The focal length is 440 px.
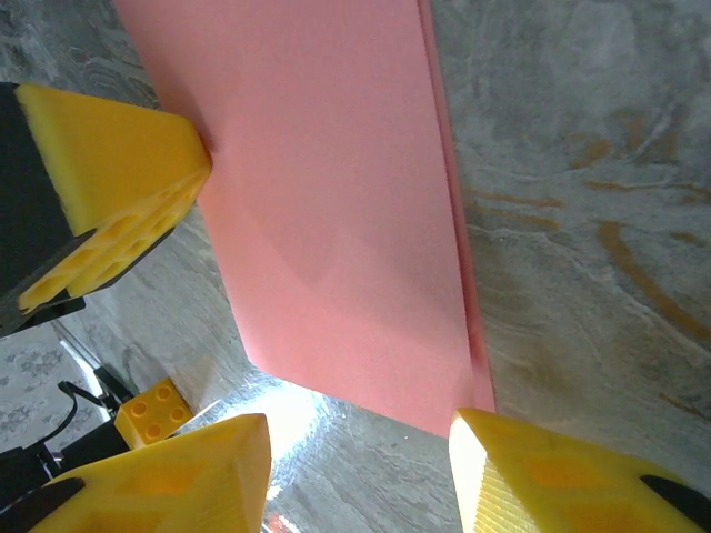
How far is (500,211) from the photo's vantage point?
0.074m

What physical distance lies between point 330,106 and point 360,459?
0.376ft

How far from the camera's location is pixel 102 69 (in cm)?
15.3

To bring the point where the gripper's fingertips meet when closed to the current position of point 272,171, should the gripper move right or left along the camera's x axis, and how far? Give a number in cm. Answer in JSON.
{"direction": "left", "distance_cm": 2.3}

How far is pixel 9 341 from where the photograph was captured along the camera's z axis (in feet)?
1.848

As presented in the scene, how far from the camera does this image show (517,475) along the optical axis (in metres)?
0.064

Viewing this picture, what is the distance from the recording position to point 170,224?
0.144 meters

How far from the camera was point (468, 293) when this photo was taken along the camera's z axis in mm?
86

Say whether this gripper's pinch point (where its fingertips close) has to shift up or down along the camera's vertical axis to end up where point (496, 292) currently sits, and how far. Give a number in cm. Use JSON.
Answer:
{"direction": "up", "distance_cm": 3.1}

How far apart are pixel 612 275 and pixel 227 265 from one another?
0.120m

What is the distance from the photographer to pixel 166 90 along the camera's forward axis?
0.426 feet

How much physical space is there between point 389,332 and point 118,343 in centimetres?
31.6

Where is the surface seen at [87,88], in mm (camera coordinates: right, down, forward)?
(-107, -71, 170)

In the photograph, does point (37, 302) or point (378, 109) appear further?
point (37, 302)

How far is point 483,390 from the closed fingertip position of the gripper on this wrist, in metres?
0.028

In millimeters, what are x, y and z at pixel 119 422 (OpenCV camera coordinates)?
(-159, 104, 287)

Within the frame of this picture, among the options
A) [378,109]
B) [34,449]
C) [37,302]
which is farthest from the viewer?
[34,449]

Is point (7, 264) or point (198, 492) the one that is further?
point (7, 264)

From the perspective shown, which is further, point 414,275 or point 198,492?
point 414,275

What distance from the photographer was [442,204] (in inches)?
3.18

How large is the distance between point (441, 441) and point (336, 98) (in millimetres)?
87

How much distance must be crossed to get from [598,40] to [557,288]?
3.7 centimetres

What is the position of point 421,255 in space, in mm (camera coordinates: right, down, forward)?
(13, -2, 90)

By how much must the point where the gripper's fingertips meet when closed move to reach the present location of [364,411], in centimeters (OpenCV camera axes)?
(0.1, 0.8, 3.8)

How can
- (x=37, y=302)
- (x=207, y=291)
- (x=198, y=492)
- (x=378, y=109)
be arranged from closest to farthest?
(x=198, y=492)
(x=378, y=109)
(x=37, y=302)
(x=207, y=291)

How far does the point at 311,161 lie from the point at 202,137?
0.153 ft

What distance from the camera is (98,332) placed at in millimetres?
387
